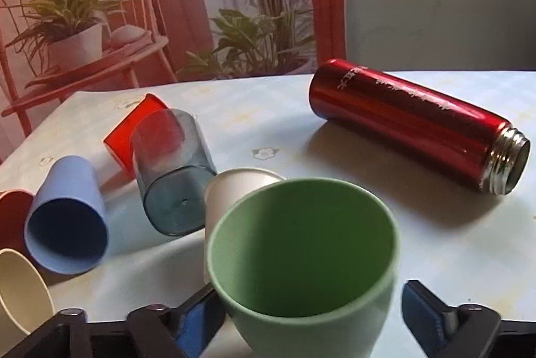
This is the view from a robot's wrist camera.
Hit the red flask from its left side, as seen in the image: would it move toward the picture's middle? no
Subtracting the camera distance of the green plastic cup at (304,256) from that of the white cup at (229,186), is the result positive or negative? positive
To touch the green plastic cup at (304,256), would the camera have to travel farther than the white cup at (229,186) is from it? no
Should a gripper that must stay clear of the red flask avoid moving left from the white cup at (229,186), as seen by the camera? no
